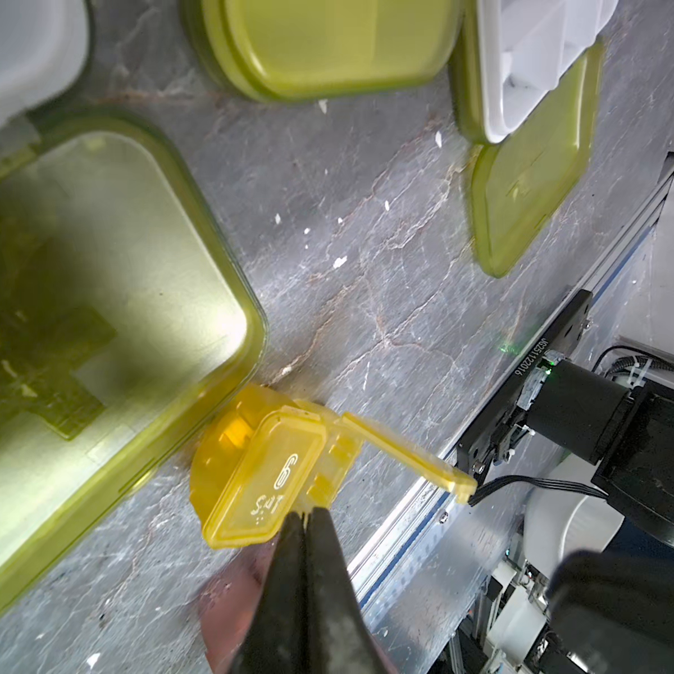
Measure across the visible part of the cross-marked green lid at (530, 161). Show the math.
Physical span ~ 10.1 cm
Edge pixels: (474, 235), (600, 71)
Apparent span = sqrt((600 - 474)**2 + (235 - 71)**2) = 207 px
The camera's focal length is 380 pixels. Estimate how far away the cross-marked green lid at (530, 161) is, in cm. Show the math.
Distance from the camera = focal length * physical span / apparent span = 380 * 10.1 / 207 = 18.5 cm
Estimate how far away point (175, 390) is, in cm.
10.3
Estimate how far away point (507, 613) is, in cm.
75.7
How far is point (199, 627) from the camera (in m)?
0.156
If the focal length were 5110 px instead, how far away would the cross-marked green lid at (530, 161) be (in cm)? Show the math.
Distance from the camera = focal length * physical span / apparent span = 5110 * 10.1 / 207 = 249.3 cm
